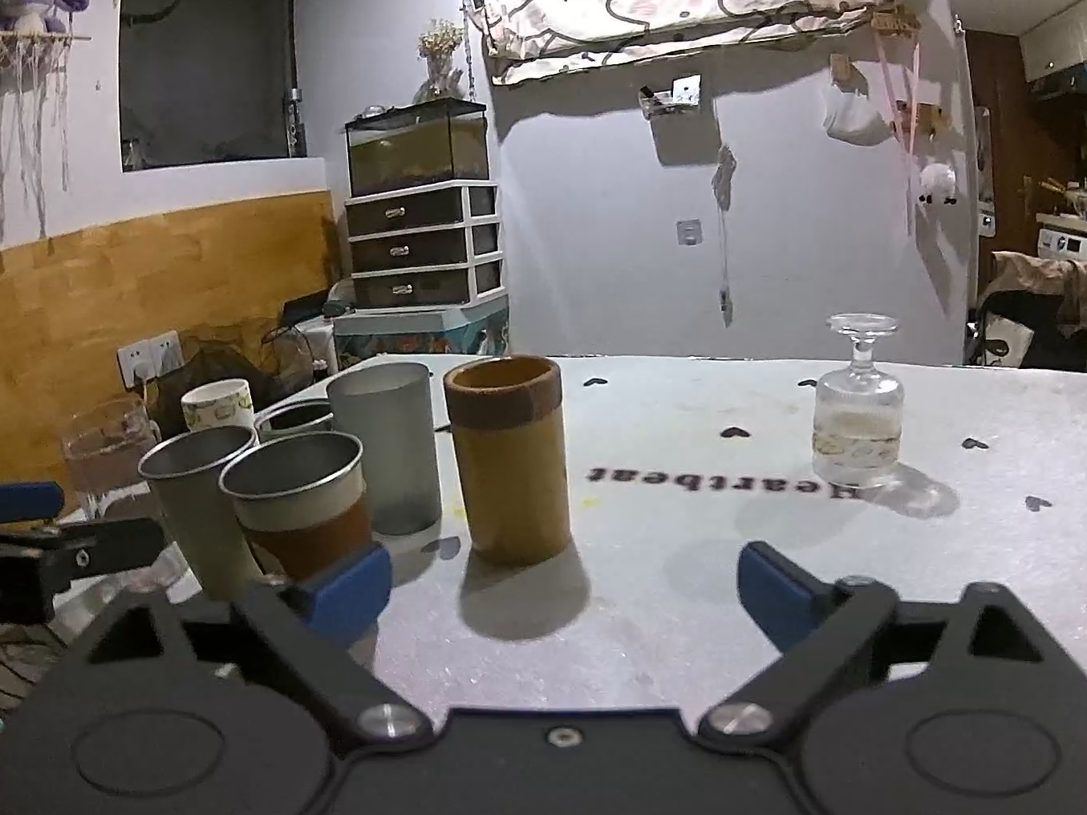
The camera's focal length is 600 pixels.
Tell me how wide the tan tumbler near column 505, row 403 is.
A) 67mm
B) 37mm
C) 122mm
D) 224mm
A
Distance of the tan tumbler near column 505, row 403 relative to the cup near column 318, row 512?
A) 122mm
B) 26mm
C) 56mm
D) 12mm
A
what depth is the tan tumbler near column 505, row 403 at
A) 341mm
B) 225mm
A
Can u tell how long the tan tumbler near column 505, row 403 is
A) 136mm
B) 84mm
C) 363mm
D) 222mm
A
